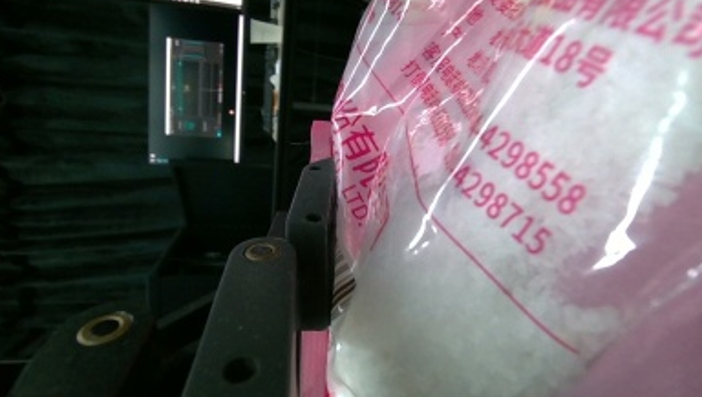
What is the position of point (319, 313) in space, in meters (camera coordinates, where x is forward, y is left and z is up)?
(0.084, 0.007, -0.024)

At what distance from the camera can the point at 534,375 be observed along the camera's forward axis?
2.50 inches

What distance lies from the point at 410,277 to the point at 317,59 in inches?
63.27

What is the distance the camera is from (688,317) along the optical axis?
0.054 metres

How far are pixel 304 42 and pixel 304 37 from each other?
2.1 cm

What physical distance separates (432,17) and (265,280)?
84 millimetres

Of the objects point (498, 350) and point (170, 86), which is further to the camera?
point (170, 86)

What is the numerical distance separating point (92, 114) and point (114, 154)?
0.585 ft

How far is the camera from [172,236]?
1.658 meters

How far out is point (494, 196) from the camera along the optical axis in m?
0.069

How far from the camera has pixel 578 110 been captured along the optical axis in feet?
0.203

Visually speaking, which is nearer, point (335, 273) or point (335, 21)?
point (335, 273)

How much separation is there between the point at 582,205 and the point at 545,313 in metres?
0.018

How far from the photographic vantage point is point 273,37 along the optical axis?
3.863ft

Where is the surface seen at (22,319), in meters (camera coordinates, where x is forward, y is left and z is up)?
(1.784, 1.437, -0.529)

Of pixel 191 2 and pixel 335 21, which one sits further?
pixel 335 21

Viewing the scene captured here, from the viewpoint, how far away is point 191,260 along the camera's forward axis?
1581 mm

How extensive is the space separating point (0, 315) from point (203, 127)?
127.7cm

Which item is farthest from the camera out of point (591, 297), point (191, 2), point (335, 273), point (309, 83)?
point (309, 83)

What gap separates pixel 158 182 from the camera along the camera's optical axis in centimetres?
174.7

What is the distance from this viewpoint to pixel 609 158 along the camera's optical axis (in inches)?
2.31

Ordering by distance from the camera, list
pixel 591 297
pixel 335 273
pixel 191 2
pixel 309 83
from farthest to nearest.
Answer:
pixel 309 83 → pixel 191 2 → pixel 335 273 → pixel 591 297

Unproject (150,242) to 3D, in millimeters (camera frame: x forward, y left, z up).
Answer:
(1802, 893, -196)
